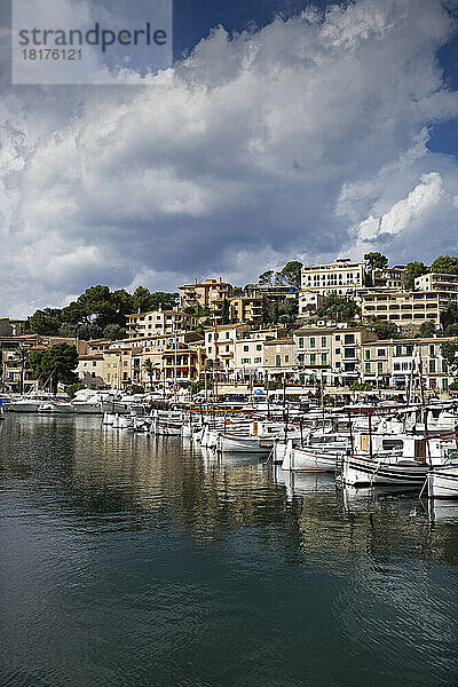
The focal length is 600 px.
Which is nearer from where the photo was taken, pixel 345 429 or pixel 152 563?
pixel 152 563

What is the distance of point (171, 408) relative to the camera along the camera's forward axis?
2511 inches

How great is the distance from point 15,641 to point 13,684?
1.60m

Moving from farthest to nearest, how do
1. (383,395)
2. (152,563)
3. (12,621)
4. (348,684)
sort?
(383,395), (152,563), (12,621), (348,684)

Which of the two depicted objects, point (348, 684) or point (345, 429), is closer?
point (348, 684)

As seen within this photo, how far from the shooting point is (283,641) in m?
12.3

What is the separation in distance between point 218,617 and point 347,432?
25.4 metres

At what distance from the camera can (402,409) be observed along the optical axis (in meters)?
48.9

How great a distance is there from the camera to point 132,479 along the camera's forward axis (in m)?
30.0

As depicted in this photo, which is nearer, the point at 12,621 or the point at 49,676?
the point at 49,676

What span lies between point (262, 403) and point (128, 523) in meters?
39.5

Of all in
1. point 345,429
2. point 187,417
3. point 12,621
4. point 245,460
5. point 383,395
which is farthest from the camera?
point 383,395

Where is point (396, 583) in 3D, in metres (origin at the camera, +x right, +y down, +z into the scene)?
(4.28, 6.12, 15.24)

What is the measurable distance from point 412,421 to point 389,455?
1697 centimetres

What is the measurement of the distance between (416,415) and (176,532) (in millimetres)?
27934

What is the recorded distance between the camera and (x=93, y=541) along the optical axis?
18.9m

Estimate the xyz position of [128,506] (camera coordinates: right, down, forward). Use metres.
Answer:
(-3.97, 6.46, 23.64)

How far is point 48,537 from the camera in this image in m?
19.2

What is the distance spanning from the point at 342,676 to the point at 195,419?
138ft

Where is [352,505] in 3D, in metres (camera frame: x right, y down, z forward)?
(4.84, 6.37, 23.47)

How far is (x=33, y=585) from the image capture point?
1520 cm

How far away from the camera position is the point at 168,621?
13.2m

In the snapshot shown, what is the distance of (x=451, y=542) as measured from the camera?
60.8 feet
